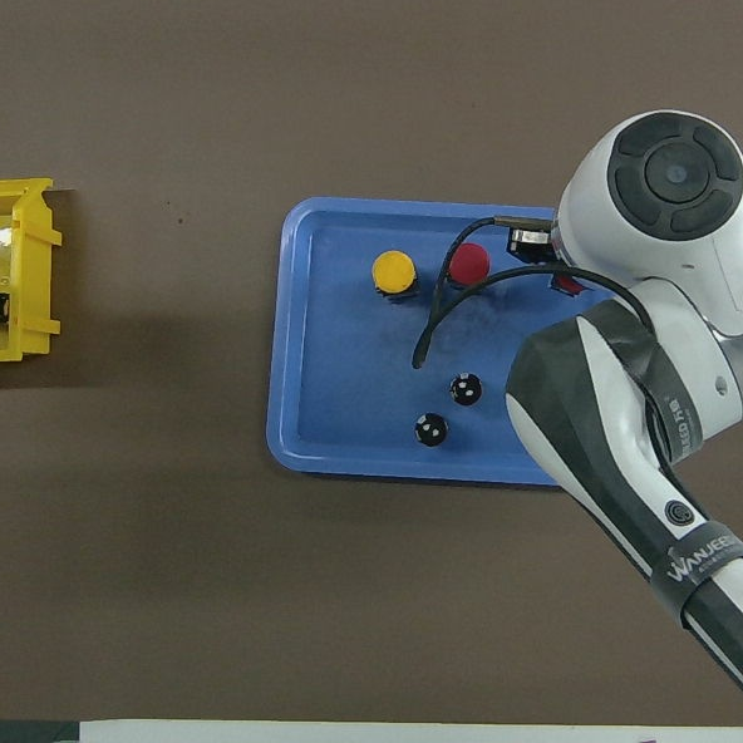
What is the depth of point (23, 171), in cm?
87.2
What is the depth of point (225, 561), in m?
0.83
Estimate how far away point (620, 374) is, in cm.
45.5
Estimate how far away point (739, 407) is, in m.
0.47
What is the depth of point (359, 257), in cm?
86.0
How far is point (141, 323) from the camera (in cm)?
85.0
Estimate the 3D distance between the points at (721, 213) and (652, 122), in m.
0.06
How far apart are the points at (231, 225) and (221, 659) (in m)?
0.42
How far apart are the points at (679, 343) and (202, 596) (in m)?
0.58
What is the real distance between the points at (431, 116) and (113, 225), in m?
0.34
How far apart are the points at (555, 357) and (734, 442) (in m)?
0.45
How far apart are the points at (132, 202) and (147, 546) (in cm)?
33.9
